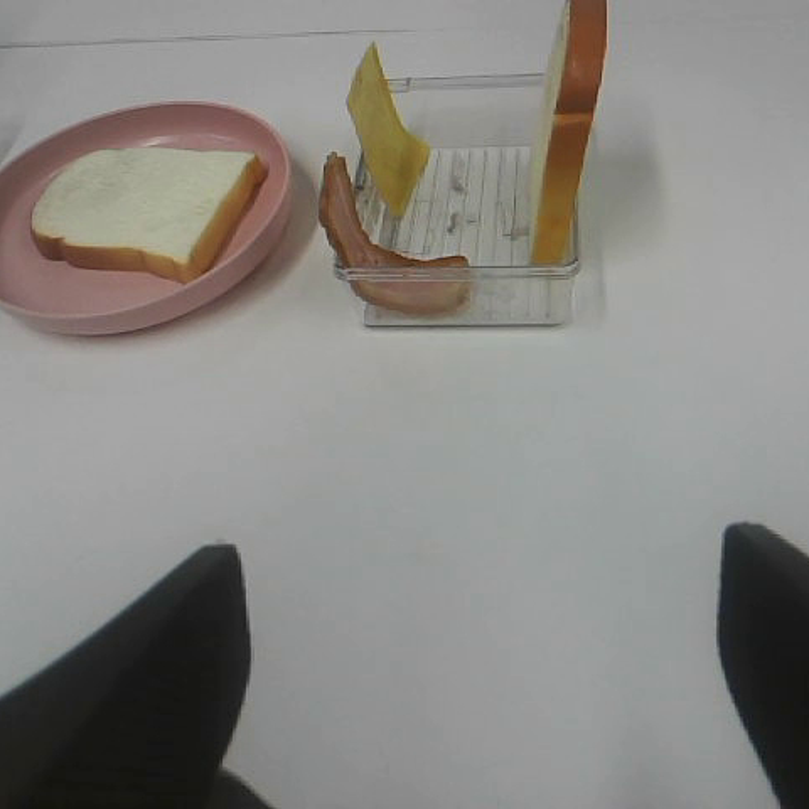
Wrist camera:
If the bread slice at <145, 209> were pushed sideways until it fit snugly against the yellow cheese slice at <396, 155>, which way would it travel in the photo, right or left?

right

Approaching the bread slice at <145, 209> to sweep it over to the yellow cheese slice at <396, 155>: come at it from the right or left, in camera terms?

left

